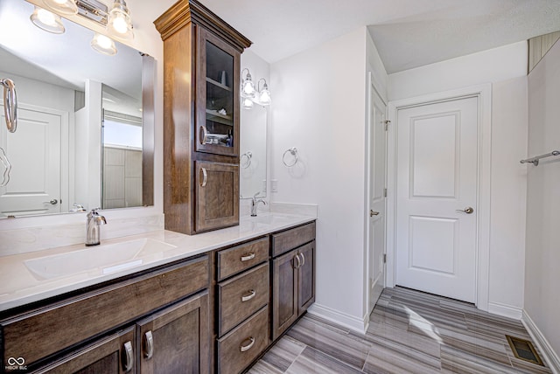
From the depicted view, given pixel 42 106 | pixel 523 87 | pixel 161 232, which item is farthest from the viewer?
pixel 523 87

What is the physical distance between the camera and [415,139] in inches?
101

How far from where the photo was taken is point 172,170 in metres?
1.51

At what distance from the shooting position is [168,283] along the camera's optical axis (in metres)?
0.97

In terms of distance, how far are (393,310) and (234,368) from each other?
1590 mm

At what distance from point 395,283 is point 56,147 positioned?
3150mm

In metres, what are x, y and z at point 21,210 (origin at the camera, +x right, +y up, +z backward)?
(-1.19, -0.11, -1.06)

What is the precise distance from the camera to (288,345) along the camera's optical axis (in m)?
1.70

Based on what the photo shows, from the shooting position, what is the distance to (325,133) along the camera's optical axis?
2057mm

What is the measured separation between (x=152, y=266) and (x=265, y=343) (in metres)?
1.01

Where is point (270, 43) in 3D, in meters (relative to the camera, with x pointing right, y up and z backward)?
(-0.08, 1.28, -2.07)

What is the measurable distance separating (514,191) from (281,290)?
86.7 inches

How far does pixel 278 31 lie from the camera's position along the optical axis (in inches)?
74.7

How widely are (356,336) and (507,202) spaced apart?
1.79m

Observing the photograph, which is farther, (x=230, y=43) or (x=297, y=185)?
(x=297, y=185)

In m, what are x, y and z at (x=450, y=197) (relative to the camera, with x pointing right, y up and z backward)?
(1.75, -0.11, -2.39)

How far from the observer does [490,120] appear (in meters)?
2.14

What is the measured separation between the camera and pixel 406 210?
261cm

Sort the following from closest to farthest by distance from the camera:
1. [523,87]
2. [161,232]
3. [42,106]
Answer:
[42,106], [161,232], [523,87]

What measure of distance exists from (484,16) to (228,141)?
6.91 feet

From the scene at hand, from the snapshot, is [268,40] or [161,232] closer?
[161,232]

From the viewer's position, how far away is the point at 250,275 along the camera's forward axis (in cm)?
139
